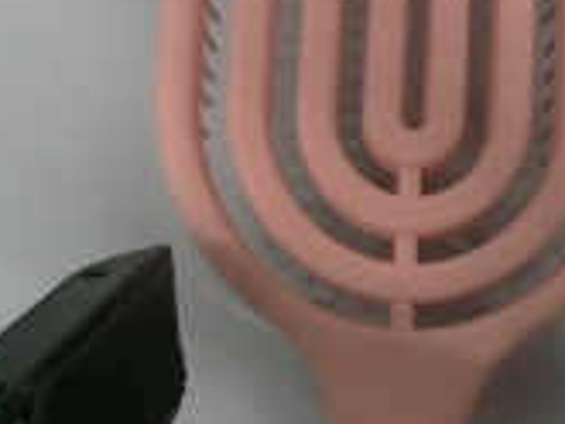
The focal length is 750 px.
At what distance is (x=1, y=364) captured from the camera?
7.1 centimetres

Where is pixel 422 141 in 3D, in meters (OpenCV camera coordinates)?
(0.020, -0.010, 0.105)

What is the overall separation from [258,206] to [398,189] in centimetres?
2.0

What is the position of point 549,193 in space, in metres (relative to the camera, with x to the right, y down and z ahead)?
(0.038, -0.003, 0.103)

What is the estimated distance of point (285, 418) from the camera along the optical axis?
0.434ft

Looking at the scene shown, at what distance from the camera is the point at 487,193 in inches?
4.09

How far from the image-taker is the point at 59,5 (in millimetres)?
151

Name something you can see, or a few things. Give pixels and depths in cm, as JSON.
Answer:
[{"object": "pink hairbrush", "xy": [416, 182], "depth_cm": 10.7}]

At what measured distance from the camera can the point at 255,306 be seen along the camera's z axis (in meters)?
0.112

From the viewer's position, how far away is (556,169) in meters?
0.103

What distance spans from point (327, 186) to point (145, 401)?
0.129 feet

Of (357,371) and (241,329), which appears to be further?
(241,329)

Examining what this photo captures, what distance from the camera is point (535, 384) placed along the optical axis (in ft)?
0.419

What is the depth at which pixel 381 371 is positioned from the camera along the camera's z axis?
0.353 feet

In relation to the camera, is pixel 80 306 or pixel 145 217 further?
pixel 145 217

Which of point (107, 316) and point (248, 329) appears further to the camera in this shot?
point (248, 329)

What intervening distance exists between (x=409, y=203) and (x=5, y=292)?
78 mm

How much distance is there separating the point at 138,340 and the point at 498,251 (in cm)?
5.1
